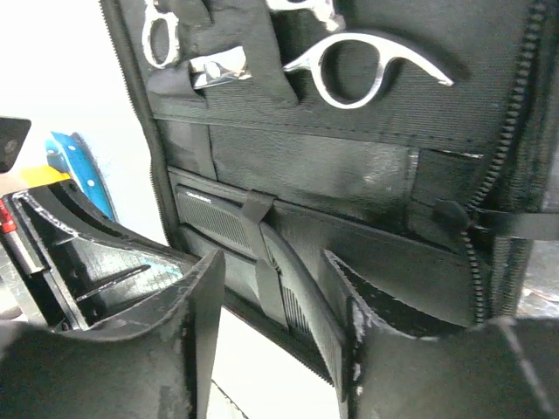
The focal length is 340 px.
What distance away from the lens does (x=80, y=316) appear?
22.4 cm

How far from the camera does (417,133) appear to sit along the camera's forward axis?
0.327 ft

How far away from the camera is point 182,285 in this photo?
0.10 meters

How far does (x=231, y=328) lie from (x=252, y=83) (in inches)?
7.93

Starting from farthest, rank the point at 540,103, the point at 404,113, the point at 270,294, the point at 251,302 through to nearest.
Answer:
the point at 251,302 → the point at 270,294 → the point at 404,113 → the point at 540,103

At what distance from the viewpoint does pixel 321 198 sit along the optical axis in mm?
140

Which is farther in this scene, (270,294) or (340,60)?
(270,294)

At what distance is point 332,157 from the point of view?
0.13 meters

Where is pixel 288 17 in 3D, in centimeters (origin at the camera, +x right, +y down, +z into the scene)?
(0.4, -6.4, 11.2)

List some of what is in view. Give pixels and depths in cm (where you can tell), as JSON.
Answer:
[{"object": "long comb", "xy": [301, 322]}, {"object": "scissors", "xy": [354, 66], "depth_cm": 10.5}]

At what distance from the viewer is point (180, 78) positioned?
168mm

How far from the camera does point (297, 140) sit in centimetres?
13.9

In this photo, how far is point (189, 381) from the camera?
0.269 feet

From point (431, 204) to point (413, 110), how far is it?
0.03m

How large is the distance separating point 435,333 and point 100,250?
0.22 meters

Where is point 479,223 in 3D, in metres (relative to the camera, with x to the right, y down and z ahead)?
(0.056, 0.004, 0.095)

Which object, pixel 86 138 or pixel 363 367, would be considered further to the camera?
pixel 86 138

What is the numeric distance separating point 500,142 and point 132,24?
7.48 inches
